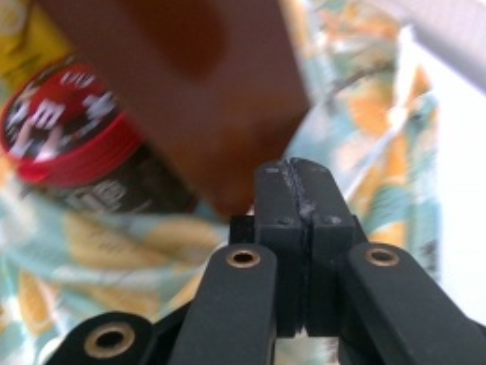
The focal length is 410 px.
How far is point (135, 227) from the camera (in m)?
0.18
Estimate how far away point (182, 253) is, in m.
0.17
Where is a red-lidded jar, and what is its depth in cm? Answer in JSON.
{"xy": [73, 145], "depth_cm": 15.0}
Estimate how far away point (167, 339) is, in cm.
6.2
